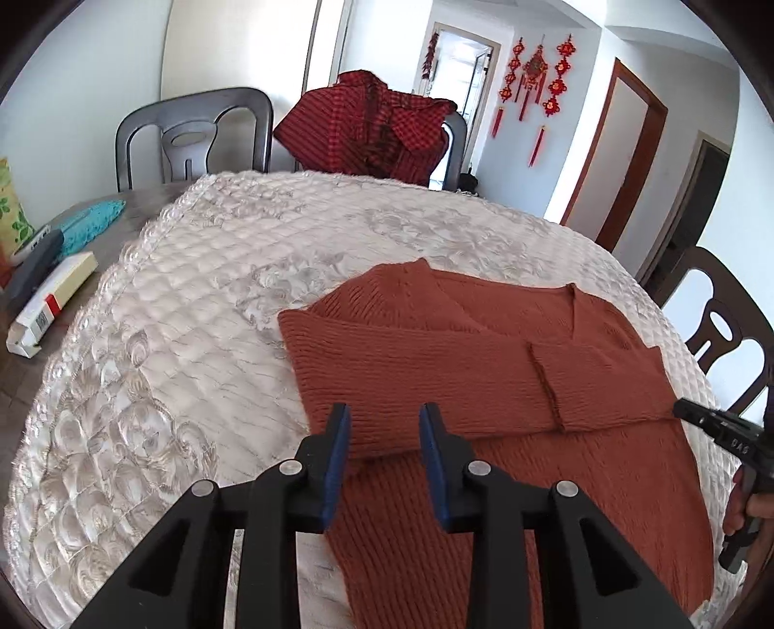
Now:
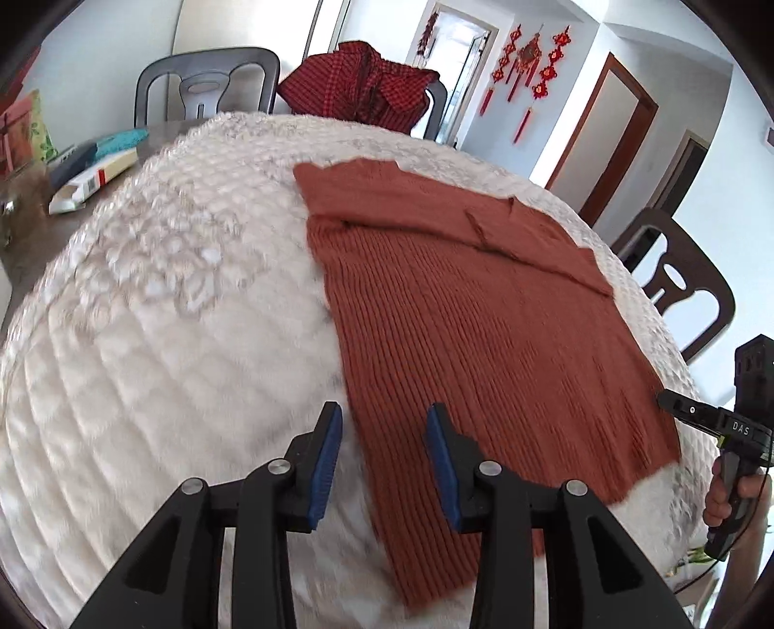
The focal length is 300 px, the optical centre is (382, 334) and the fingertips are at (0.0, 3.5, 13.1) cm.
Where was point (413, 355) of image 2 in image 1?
out of view
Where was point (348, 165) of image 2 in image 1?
[363, 285]
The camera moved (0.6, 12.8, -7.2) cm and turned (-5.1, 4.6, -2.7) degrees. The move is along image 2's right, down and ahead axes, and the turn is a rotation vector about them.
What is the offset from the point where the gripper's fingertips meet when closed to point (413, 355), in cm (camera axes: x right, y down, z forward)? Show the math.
Match in image 1: out of view, so can't triangulate
Depth by eye ≈ 15.1 cm
Right of the camera = (x - centre x) * depth / focal length = (413 - 382) * 15.1 / 300 = 1.6 cm
Down from the camera = (y - centre y) * depth / focal length = (355 - 334) * 15.1 / 300 = 1.1 cm
From the fingertips = (right, down, depth) - fingertips = (1.6, 1.1, 15.1) - (0.0, 3.5, 13.1) = (1.6, -2.4, 2.0) cm
Is that point where the fingertips would close? no
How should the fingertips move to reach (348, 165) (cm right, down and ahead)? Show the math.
Match in image 1: (363, 285)
Lens distortion: too large to triangulate
Depth by eye ≈ 27.7 cm
Right of the camera ≈ -3.5 cm
Down from the camera ≈ -17.8 cm
From the fingertips = (right, down, depth) - fingertips = (-3.5, -17.8, 27.7) - (0.0, 3.5, 13.1) = (-3.5, -21.3, 14.6) cm
Is that point where the fingertips would close? no
